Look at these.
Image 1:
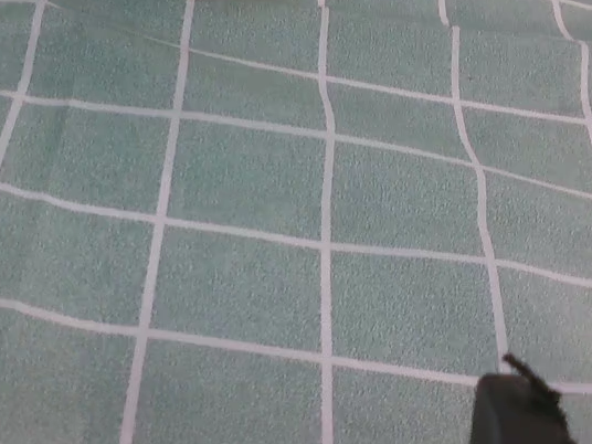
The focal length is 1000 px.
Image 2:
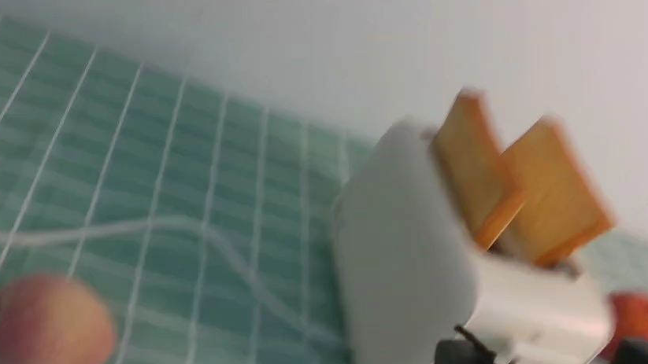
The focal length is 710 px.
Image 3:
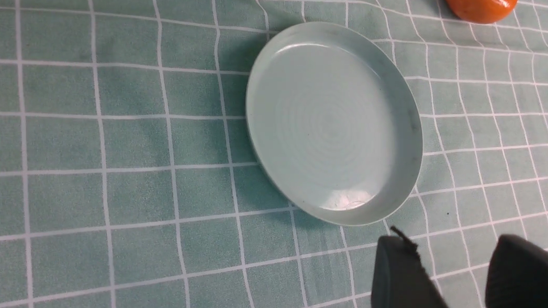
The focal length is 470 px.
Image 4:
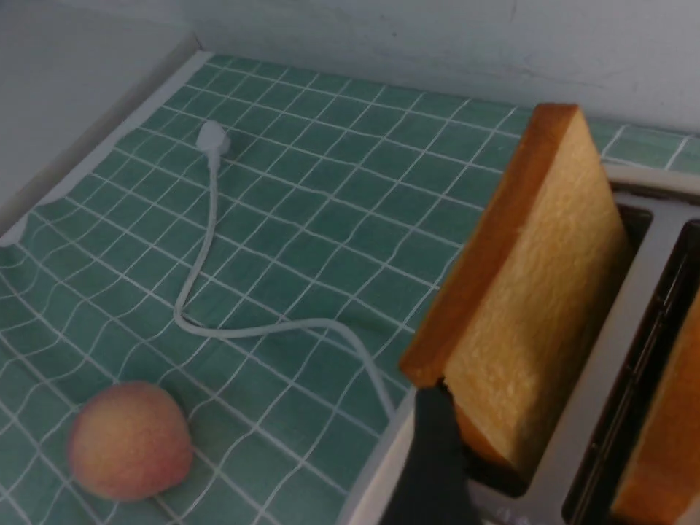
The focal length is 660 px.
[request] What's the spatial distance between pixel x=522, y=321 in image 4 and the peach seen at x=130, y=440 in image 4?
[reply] about 29.8 centimeters
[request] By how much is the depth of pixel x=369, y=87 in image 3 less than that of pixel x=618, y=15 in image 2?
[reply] 29.5 centimeters
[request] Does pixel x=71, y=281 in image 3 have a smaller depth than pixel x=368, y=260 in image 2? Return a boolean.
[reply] true
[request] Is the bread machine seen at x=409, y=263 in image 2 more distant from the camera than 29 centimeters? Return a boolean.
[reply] true
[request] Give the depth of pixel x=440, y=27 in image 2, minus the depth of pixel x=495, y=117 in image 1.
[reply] 39.9 centimeters
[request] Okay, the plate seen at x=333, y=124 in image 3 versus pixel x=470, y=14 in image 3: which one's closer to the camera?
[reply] the plate seen at x=333, y=124 in image 3
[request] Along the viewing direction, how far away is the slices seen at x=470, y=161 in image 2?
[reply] about 51.0 centimeters
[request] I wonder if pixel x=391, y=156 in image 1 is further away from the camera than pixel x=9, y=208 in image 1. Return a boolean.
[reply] true
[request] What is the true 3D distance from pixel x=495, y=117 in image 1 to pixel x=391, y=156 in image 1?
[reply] about 5.1 centimeters
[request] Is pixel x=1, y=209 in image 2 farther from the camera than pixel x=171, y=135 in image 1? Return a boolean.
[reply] true
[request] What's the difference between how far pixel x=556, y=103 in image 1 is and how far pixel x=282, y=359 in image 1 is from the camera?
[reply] about 11.7 centimeters
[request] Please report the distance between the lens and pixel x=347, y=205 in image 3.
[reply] about 41.9 centimeters
